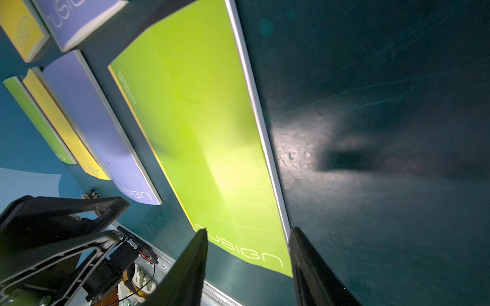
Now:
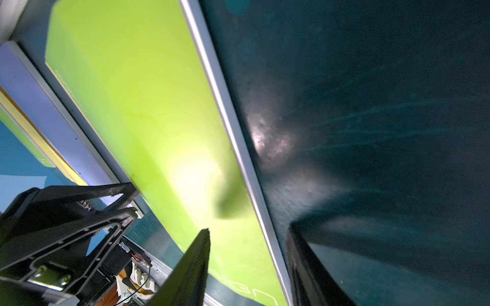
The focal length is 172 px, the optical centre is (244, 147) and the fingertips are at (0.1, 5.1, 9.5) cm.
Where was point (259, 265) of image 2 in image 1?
[269, 224]
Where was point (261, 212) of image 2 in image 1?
[273, 174]
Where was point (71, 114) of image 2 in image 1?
[114, 109]
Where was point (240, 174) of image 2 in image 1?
[260, 144]
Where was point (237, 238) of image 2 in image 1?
[251, 202]
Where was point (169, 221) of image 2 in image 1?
[192, 198]
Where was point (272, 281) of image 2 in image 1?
[279, 239]
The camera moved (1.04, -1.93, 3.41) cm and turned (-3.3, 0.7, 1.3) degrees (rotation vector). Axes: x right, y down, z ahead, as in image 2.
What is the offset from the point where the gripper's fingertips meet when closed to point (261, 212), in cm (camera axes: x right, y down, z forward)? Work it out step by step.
Same point in image 1: (273, 174)
Lens distortion: small
With the camera's turn undone = (273, 174) rotated by (3.3, -0.7, -1.3) degrees = (271, 163)
Shift in y = 163 − 212 = -49 px
Pixels from centre = 163 − 147 = 16 px
Depth = (focal length × move down − pixels from centre × move ahead) ÷ shift = (172 × (-1.93) − 16 × 3.41) ÷ (-49) = (-331.96 − 54.56) ÷ (-49) = -386.52 ÷ (-49) = 7.9 cm
Right of the camera ≈ 0.8 cm
Down from the camera ≈ 2.8 cm
Offset = (right, down, depth) − fingertips = (0.8, 2.8, 7.9) − (0.1, 5.1, 9.5) = (0.7, -2.3, -1.6) cm
Between the fingers? no
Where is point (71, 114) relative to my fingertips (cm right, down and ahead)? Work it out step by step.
Same point in image 1: (114, 109)
Lens distortion: small
With the camera's turn undone = (114, 109) rotated by (3.3, -0.7, -1.3) degrees = (108, 101)
Shift in x = 108 − 71 = 37 px
Pixels from centre = 108 − 244 = -136 px
Depth = (focal length × move right − pixels from centre × move ahead) ÷ shift = (172 × 1.04 − (-136) × 3.41) ÷ 37 = (178.88 − (-463.76)) ÷ 37 = 642.64 ÷ 37 = 17.4 cm
Right of the camera ≈ -17.5 cm
Down from the camera ≈ -3.1 cm
Offset = (right, down, depth) − fingertips = (-17.5, -3.1, 17.4) − (0.1, 5.1, 9.5) = (-17.6, -8.2, 7.9) cm
Between the fingers? no
